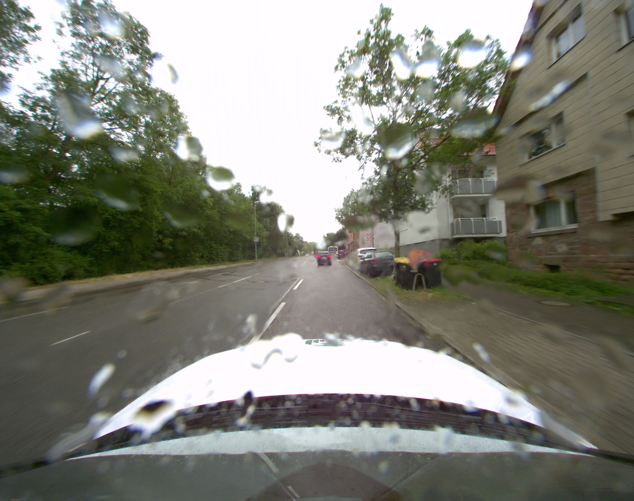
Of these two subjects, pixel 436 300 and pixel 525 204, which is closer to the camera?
pixel 436 300

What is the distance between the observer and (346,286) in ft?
31.9

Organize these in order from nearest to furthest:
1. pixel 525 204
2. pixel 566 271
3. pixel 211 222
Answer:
pixel 566 271
pixel 525 204
pixel 211 222

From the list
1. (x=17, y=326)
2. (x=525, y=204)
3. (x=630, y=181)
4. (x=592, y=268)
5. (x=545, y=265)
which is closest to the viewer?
(x=17, y=326)

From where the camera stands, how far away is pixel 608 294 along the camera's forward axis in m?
5.75

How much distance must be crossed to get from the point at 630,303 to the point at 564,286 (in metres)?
1.66

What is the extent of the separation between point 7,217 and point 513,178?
73.6 feet

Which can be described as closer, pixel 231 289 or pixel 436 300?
pixel 436 300

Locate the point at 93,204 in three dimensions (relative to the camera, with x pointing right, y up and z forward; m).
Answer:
(-15.12, 2.91, 15.76)

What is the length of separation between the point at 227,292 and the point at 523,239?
457 inches

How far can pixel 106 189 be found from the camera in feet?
56.8

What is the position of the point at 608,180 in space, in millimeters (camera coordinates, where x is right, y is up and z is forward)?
(7777, 1825, 6428)

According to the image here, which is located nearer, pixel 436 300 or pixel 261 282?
pixel 436 300

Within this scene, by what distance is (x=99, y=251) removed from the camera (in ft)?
59.7

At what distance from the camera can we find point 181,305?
21.1ft

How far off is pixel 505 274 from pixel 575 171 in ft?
12.3

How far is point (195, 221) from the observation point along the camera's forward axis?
85.9ft

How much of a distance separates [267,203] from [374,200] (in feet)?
168

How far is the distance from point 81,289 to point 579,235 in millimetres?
19383

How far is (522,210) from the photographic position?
952 centimetres

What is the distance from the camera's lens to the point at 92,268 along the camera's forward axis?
54.9ft

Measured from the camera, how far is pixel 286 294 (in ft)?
26.7

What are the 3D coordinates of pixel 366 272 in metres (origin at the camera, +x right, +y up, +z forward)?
(2.84, -1.48, 15.04)
